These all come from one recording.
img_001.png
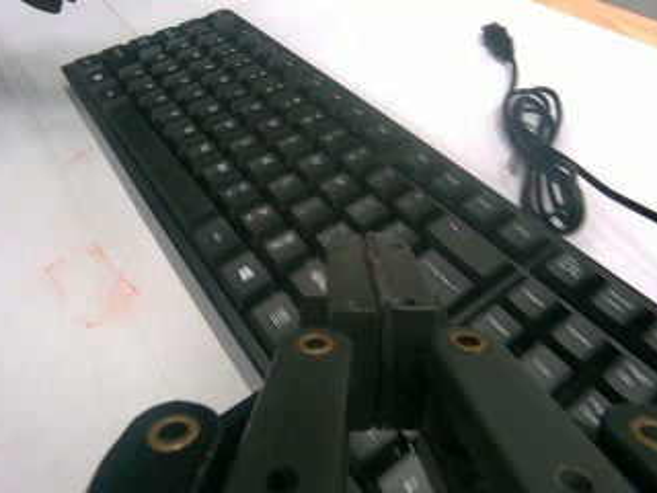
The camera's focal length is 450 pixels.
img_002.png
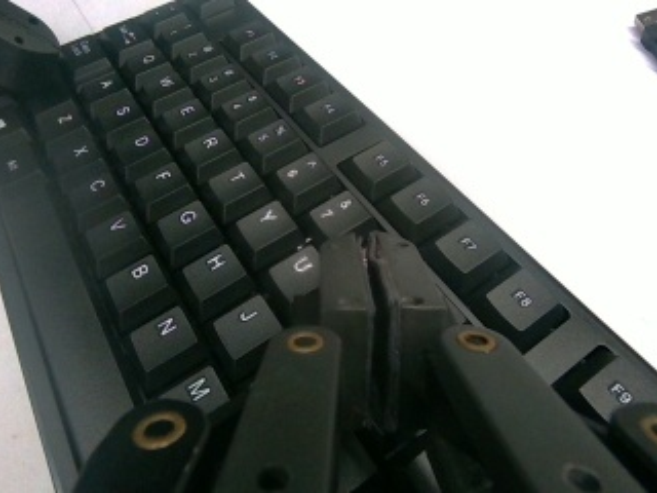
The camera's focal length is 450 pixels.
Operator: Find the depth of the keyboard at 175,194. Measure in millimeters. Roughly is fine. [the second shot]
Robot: 135 mm
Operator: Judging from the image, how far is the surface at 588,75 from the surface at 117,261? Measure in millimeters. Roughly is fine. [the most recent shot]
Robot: 199 mm
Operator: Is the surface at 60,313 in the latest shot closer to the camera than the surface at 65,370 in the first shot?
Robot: Yes
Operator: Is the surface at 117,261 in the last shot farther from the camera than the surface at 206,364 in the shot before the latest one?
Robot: No
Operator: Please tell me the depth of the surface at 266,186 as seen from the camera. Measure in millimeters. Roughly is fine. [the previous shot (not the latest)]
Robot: 204 mm
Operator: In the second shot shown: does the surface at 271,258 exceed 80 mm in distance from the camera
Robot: Yes
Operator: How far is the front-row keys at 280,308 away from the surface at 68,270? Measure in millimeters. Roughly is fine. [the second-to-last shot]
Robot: 106 mm
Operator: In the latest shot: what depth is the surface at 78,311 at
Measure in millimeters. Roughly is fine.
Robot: 117 mm
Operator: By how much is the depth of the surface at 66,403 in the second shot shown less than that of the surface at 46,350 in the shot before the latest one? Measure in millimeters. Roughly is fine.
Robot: 67 mm
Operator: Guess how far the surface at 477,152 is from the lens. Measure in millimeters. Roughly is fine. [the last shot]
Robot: 169 mm
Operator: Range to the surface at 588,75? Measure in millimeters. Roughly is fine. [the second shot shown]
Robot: 192 mm
